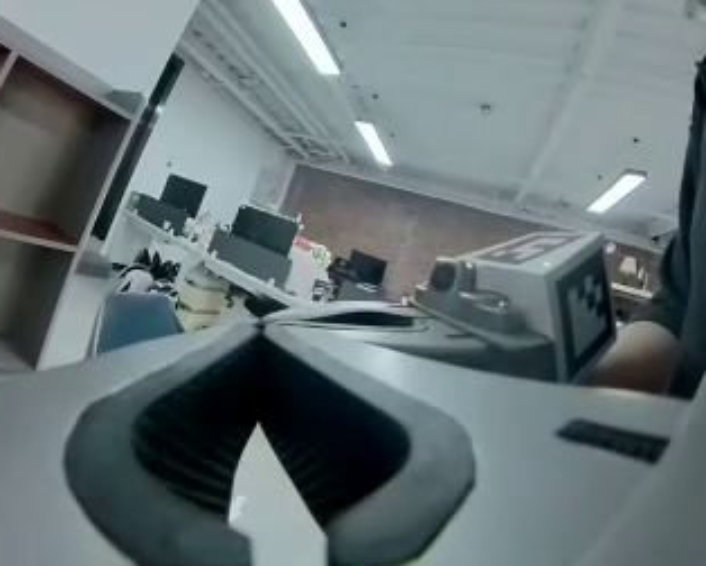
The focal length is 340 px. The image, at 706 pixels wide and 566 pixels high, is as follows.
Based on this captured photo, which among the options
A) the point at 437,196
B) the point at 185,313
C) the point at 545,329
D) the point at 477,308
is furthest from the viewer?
the point at 437,196

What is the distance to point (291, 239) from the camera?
2.71m

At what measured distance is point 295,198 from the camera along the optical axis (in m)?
5.04

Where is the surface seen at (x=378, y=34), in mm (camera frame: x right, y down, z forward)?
(311, -1906, 2245)

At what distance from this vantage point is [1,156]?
0.37 metres

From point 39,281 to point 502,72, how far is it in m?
3.09

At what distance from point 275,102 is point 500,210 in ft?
11.27

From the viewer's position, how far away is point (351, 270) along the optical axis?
16.373 ft

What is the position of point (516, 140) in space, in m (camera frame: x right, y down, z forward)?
(1.812, -1.394, 3.416)

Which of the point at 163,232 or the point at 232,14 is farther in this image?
the point at 163,232

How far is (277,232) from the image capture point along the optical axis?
274.3 cm

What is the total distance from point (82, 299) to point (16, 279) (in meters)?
2.38

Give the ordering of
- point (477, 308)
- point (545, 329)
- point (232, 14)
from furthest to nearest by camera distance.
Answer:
point (232, 14) > point (477, 308) > point (545, 329)

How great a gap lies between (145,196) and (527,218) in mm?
4938

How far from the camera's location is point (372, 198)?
507.6 cm

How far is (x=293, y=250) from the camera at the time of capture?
9.301 feet

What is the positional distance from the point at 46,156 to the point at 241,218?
2466mm

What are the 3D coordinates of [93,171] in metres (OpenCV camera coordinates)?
(-0.491, -0.186, 0.498)

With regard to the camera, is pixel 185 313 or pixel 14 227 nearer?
pixel 14 227

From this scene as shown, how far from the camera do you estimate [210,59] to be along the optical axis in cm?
299.6

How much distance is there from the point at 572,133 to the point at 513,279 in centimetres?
357.9

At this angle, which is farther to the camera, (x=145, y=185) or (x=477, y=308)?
(x=145, y=185)

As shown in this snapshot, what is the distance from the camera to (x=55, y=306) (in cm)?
50.5
